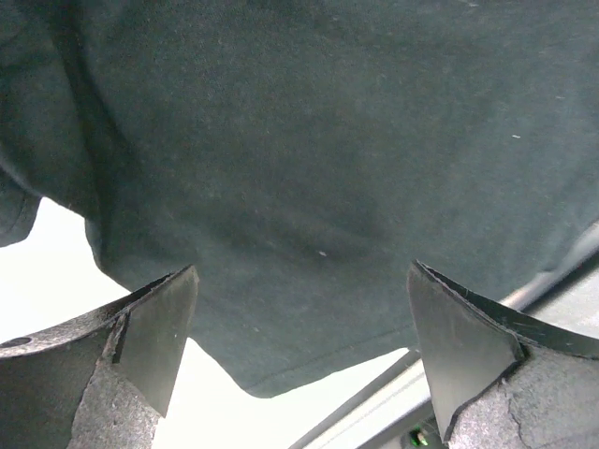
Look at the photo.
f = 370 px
**Tell me which of point (x=503, y=110) and point (x=36, y=86) sits nearer to the lens.**
Point (x=36, y=86).

**Depth ordering question: point (x=171, y=17) in front of point (x=419, y=161) relative to the camera?**
Yep.

**In this picture, how far from the camera is point (x=60, y=133)? (in centimeters)**
Around 11.2cm.

**is the camera less than 9cm away from point (x=555, y=20)**
Nope.

